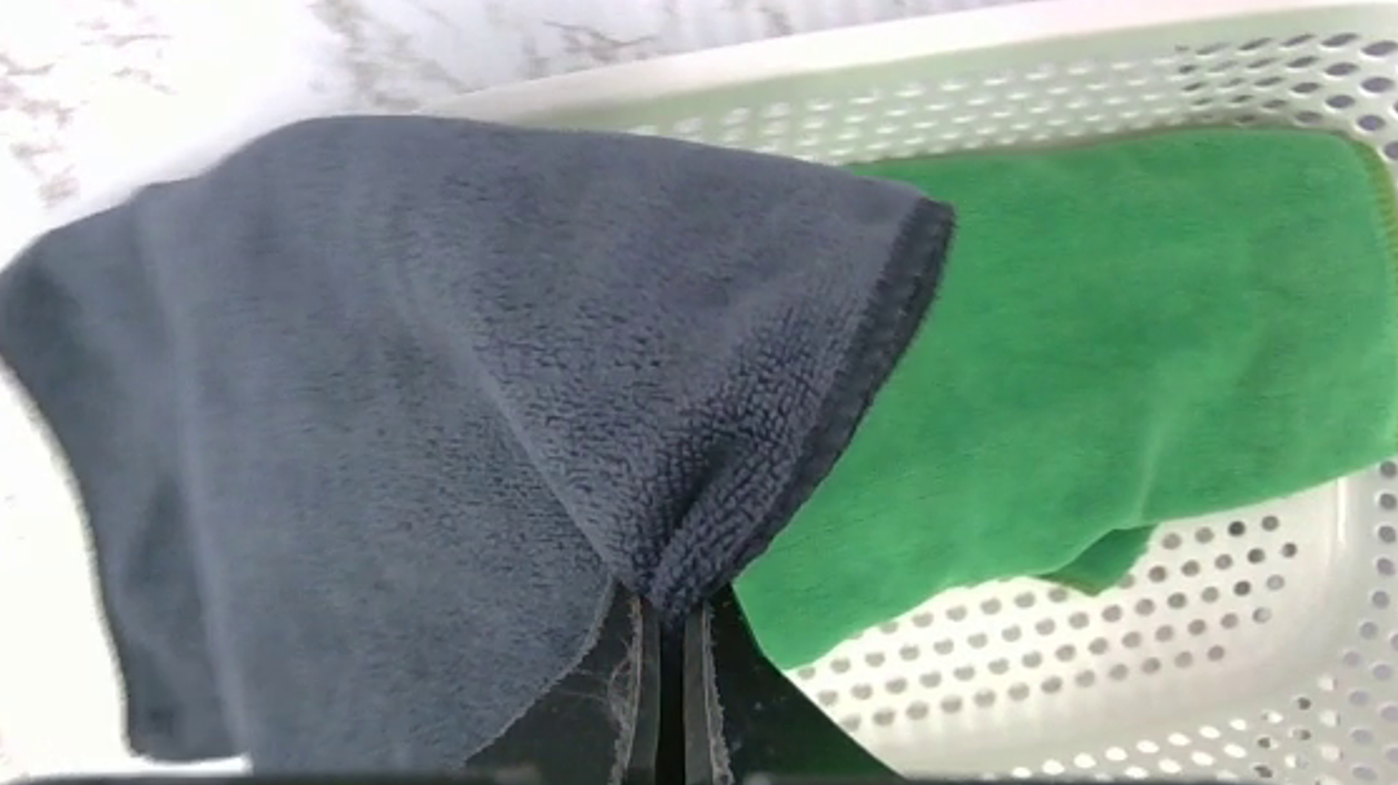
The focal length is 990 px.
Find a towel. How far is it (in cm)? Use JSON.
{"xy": [1170, 332], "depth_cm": 30.0}
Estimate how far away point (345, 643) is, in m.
0.217
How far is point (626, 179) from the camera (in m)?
0.168
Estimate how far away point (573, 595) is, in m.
0.177
